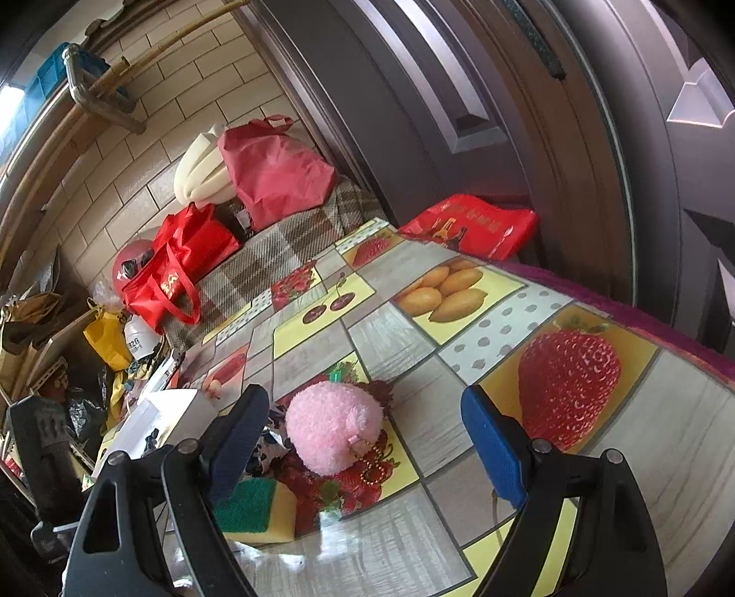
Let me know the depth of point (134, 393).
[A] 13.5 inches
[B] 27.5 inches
[B]

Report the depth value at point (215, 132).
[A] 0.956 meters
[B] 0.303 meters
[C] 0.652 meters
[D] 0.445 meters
[C]

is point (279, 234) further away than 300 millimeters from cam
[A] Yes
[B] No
[A]

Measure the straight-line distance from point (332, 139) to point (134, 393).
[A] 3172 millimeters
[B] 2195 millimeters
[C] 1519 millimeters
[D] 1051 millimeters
[D]

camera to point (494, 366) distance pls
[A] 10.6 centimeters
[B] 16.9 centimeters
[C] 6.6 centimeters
[B]

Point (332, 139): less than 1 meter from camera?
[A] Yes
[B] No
[A]

